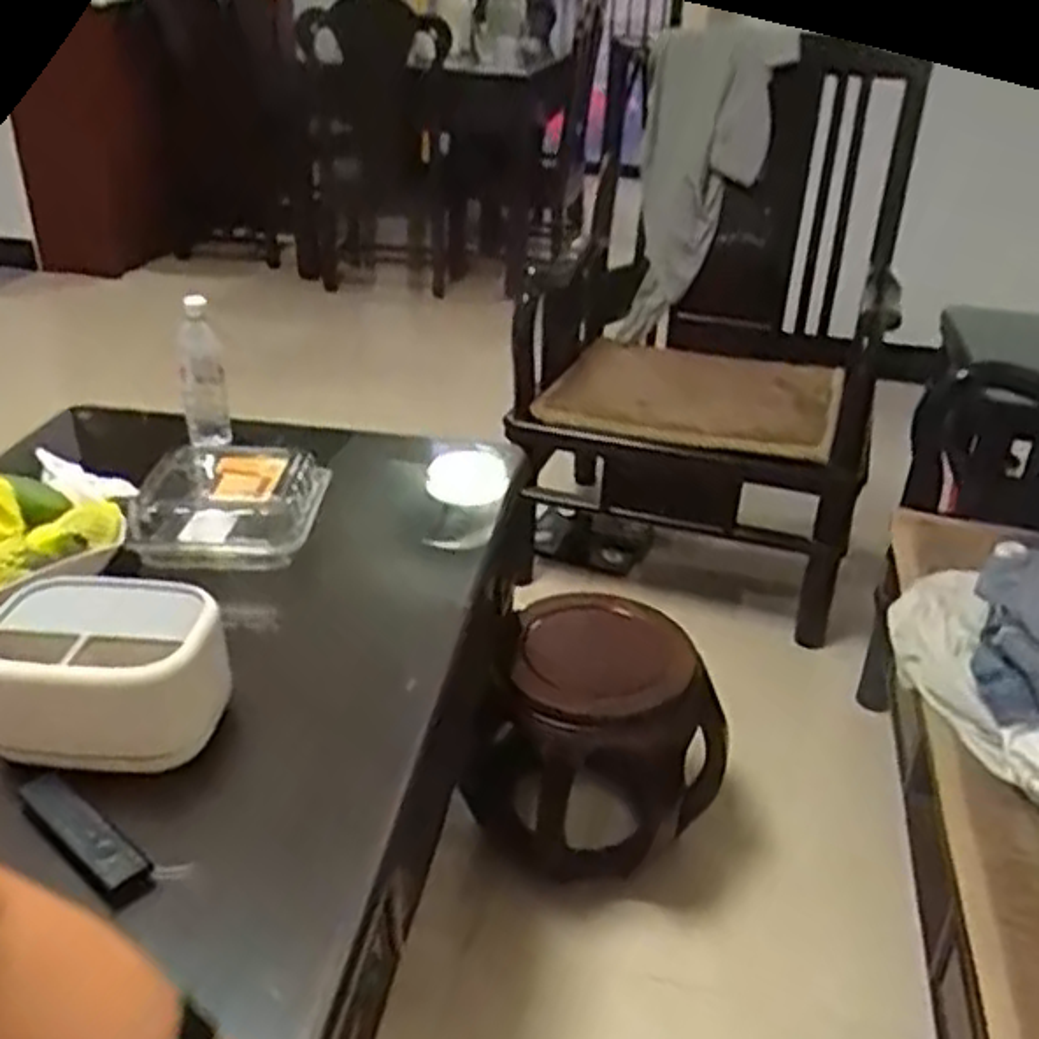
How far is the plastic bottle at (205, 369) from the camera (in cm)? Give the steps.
Endpoints: (194, 293), (211, 446)
Physical size: about 23.1 cm
Size in the image = sqrt((211 - 194)^2 + (446 - 293)^2) = 154 px
Focal length: about 1000 px
Depth = focal length * physical size / size in the image = 1000 * 23.1 / 154 = 150.0 cm
